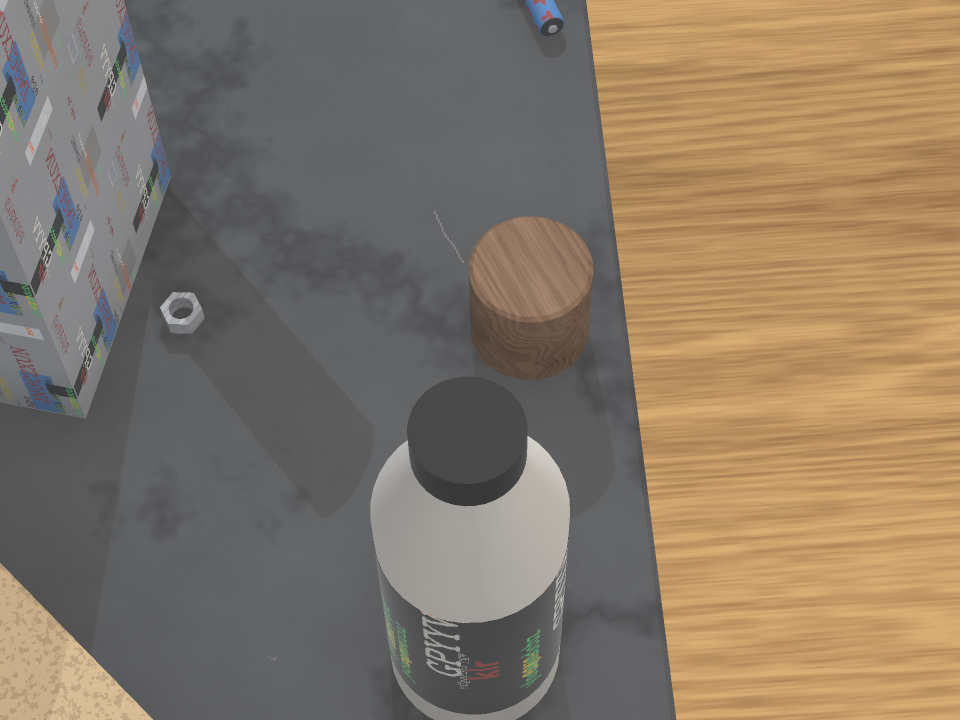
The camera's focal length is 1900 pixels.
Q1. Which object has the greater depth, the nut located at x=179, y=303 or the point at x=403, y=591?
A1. nut located at x=179, y=303

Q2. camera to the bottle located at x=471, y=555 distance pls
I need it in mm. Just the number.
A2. 490

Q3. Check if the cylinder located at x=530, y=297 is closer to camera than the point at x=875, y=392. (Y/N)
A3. Y

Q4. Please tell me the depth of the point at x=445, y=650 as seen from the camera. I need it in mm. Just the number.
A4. 535

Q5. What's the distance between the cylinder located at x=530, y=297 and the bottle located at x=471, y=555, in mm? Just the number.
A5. 150

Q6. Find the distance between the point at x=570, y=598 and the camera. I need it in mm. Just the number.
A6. 615

